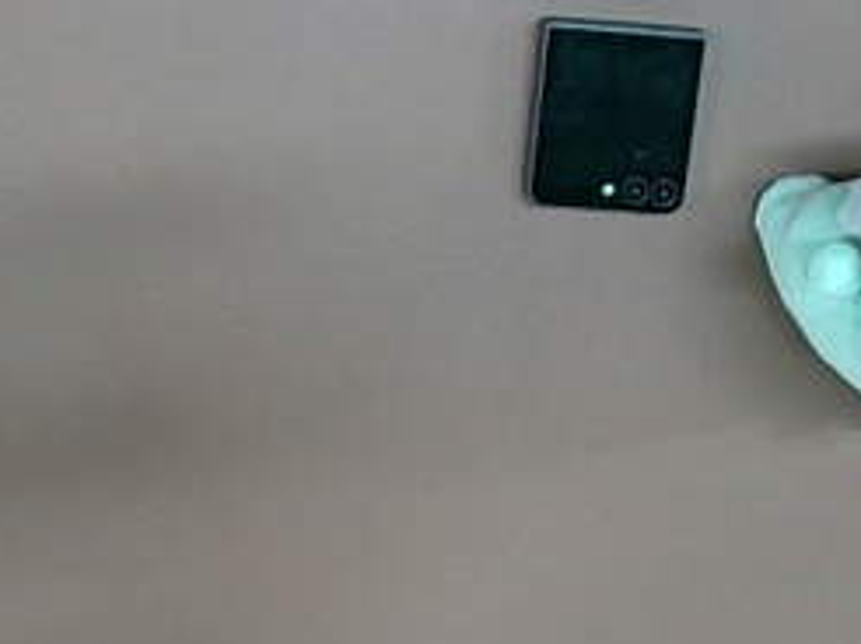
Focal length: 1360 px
Q1. Is the black phone less wide than 60 millimeters? Write 1 for yes and 0 for no.
A1. 0

Q2. Should the black phone be moved right or left so that it lands in the horizontal middle of the photo?
A2. left

